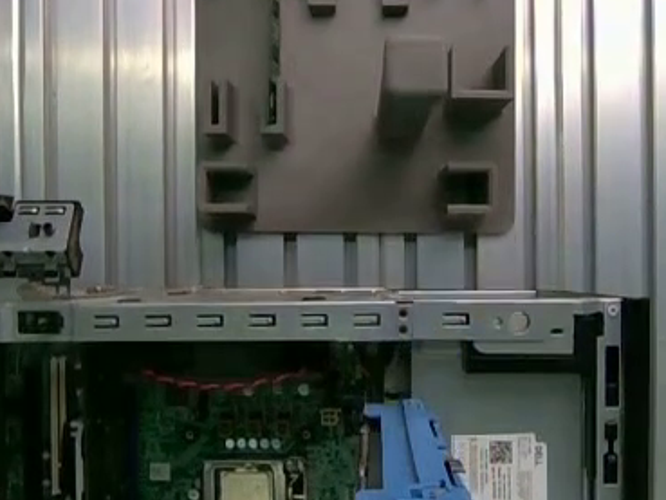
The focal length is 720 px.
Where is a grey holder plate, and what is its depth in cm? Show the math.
Position in the image: (356, 96)
Opposite edges: (198, 65), (514, 62)
Apparent span = √((514 − 198)² + (65 − 62)²) = 316 px
True span ≈ 20.2 cm
Distance from the camera = focal length × true span ÷ apparent span = 720 × 20.2 ÷ 316 = 46.0 cm
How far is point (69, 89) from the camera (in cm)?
46.9
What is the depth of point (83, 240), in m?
0.47
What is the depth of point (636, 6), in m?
0.47
